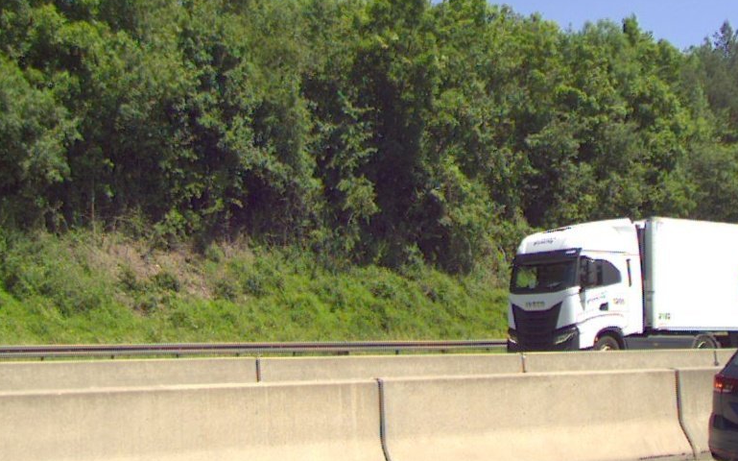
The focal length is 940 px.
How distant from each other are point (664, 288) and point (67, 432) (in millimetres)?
22742

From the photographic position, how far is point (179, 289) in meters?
35.3

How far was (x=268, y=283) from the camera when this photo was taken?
1464 inches

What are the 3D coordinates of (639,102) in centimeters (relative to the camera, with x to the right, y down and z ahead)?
(1509, -687, 5517)

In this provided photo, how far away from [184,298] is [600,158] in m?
28.4

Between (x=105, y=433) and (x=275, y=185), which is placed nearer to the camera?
(x=105, y=433)

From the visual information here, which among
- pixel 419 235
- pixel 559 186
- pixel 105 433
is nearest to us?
pixel 105 433

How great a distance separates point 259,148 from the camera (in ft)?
133

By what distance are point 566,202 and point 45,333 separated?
30.7 meters

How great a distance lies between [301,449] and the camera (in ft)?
22.7

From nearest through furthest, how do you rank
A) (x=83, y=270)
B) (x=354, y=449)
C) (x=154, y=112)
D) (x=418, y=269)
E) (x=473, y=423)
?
(x=354, y=449), (x=473, y=423), (x=83, y=270), (x=154, y=112), (x=418, y=269)

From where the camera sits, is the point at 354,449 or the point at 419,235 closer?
the point at 354,449

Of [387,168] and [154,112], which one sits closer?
[154,112]

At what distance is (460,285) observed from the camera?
42.9 metres

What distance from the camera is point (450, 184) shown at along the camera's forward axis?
148 feet

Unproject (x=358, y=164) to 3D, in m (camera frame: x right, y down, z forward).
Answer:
(-0.58, -2.90, 44.16)

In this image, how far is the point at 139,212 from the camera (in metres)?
38.1

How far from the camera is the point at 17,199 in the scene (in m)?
34.1

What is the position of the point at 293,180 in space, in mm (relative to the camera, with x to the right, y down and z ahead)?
(-3358, -2077, 41017)

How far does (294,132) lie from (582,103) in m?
19.1

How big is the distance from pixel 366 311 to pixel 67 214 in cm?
1257

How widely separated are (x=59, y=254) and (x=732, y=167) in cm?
3984

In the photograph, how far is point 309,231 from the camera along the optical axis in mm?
41549
